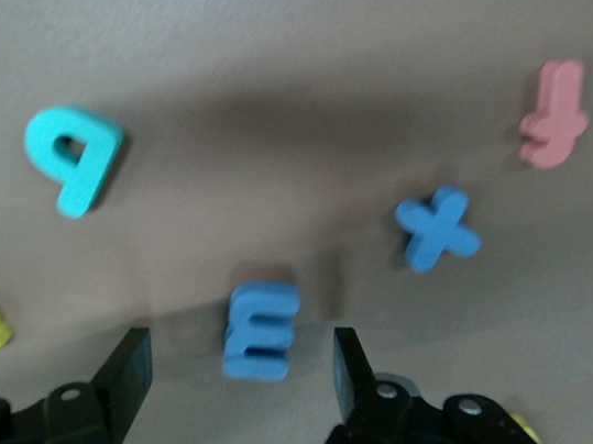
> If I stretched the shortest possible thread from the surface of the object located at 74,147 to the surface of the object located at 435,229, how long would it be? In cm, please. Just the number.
9.3
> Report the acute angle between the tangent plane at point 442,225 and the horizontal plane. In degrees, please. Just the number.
2
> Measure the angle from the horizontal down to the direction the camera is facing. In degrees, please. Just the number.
68
